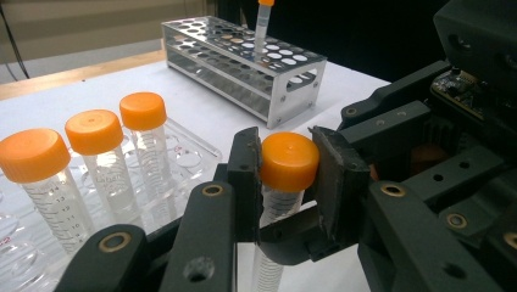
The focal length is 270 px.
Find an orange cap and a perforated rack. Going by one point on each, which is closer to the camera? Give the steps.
Orange cap: at (34, 155), depth ≈ 9.5 cm
Perforated rack: at (268, 80), depth ≈ 32.0 cm
Comparison: 9.5 < 32.0
Closer: orange cap
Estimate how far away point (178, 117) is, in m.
0.339
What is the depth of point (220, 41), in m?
0.362
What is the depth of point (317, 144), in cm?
10.4
